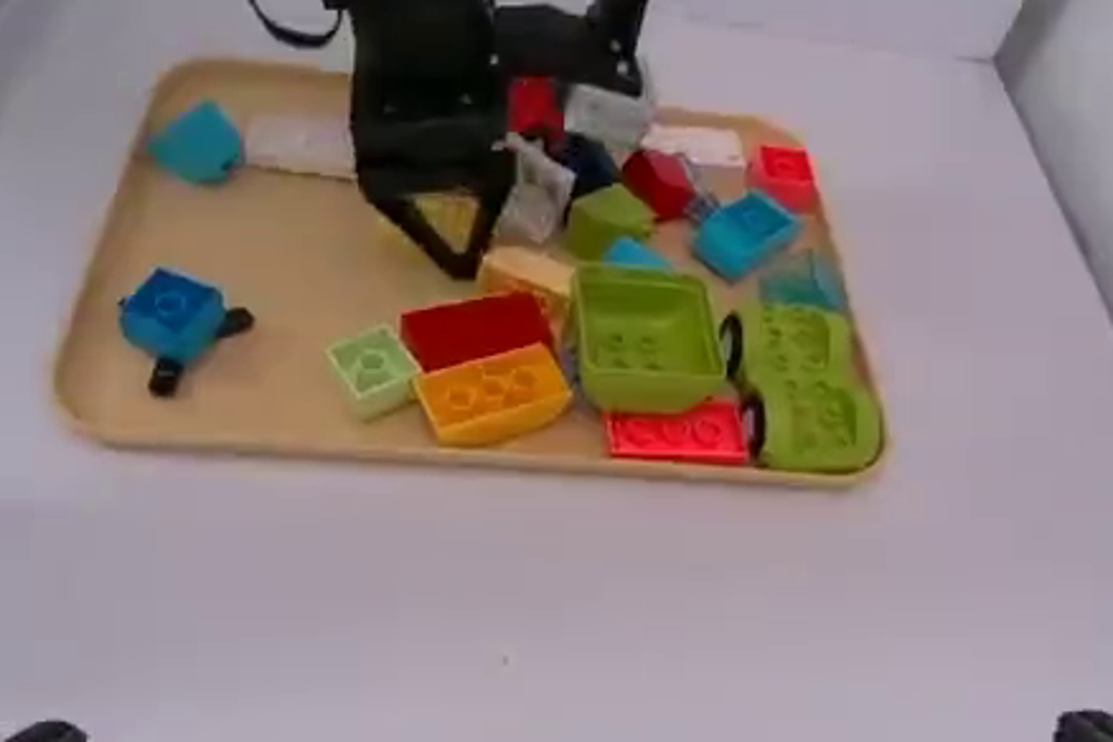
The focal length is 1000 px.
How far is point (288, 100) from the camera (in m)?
0.571
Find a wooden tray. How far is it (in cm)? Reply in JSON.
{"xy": [296, 250], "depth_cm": 49.8}
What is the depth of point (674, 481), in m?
0.454
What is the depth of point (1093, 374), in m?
0.547
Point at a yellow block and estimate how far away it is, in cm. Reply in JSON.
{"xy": [494, 397], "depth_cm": 43.3}
